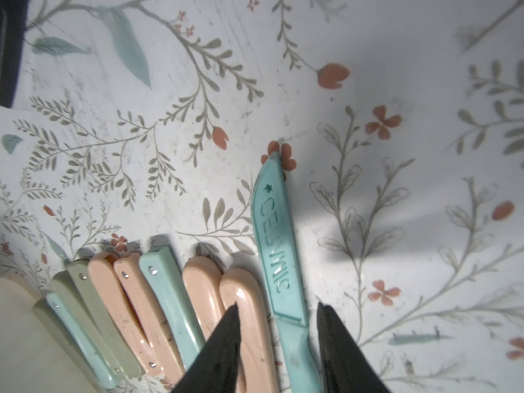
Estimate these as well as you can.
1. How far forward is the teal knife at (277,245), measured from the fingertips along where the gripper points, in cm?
2.6
